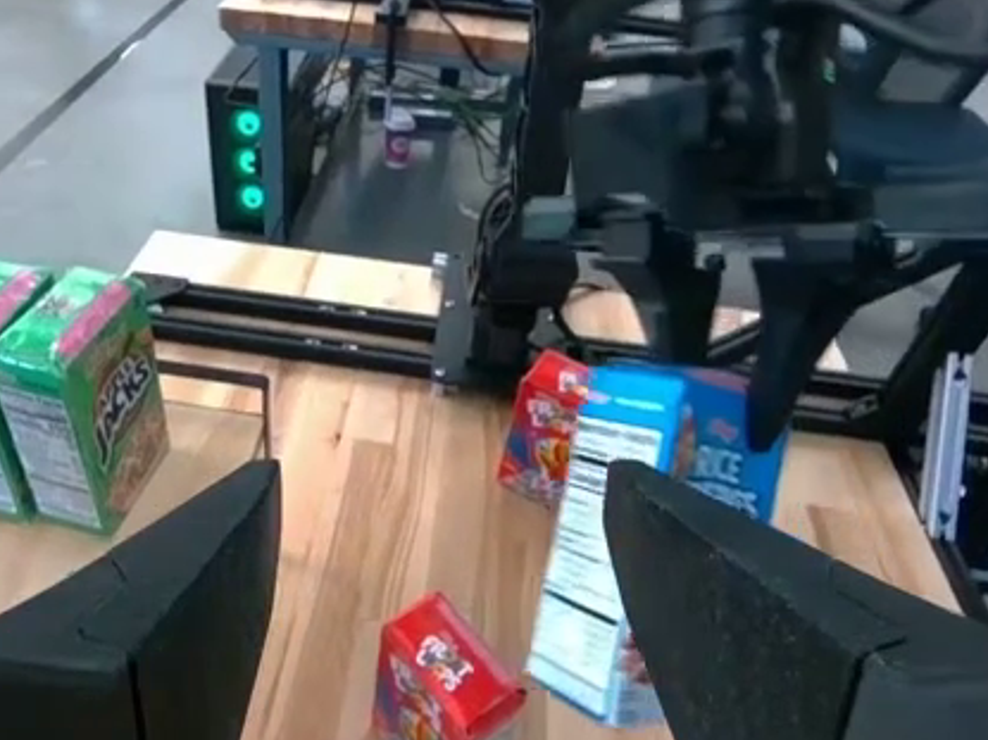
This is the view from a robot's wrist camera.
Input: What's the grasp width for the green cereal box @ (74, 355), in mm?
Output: 82
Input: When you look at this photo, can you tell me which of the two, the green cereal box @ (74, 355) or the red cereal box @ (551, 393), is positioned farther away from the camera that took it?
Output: red cereal box
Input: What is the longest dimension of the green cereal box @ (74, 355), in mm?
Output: 133
